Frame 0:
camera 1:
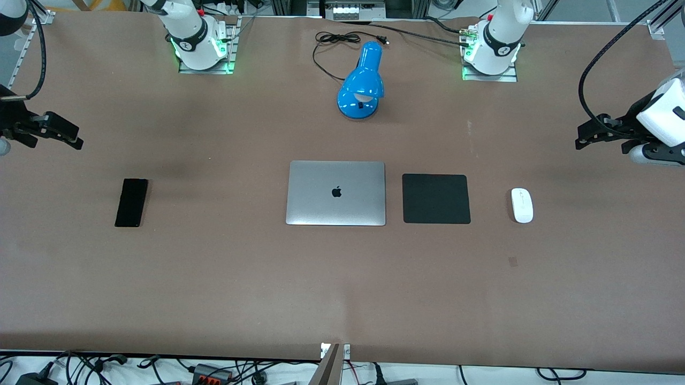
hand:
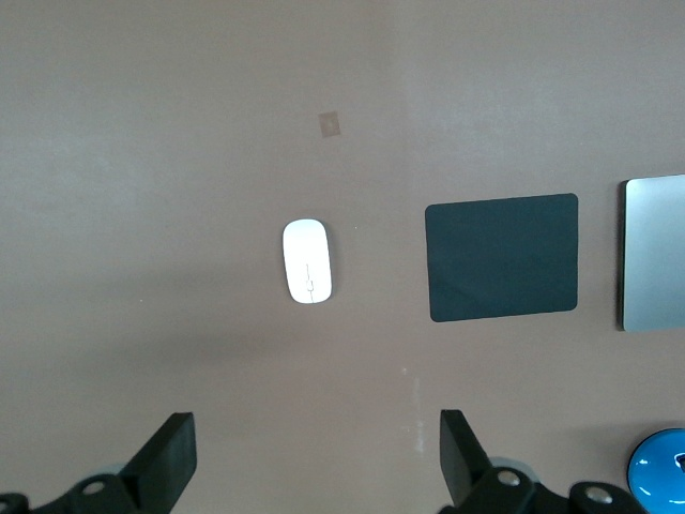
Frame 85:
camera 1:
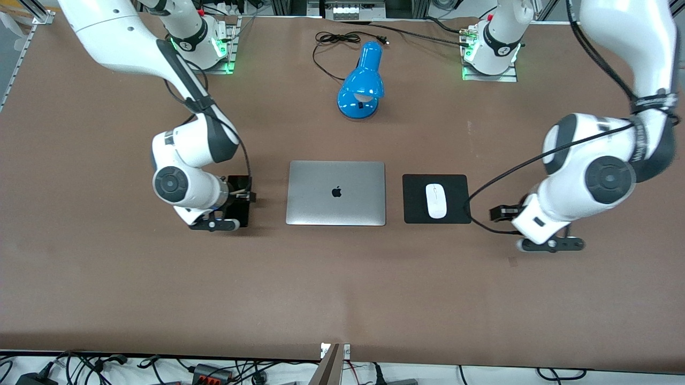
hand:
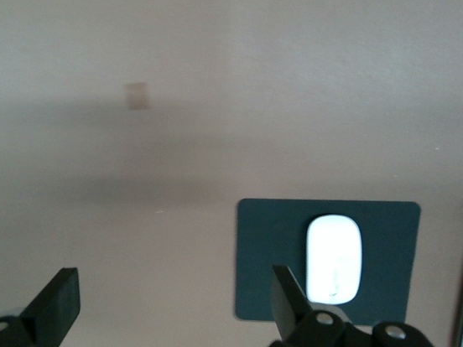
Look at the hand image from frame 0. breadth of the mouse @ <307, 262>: 6.1 cm
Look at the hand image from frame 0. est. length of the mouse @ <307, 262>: 11.2 cm
